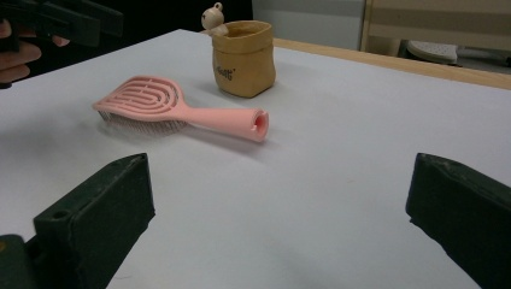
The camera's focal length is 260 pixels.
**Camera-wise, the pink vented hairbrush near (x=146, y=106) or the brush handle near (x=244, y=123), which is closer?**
The brush handle

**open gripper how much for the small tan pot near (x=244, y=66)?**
About 2.9 inches

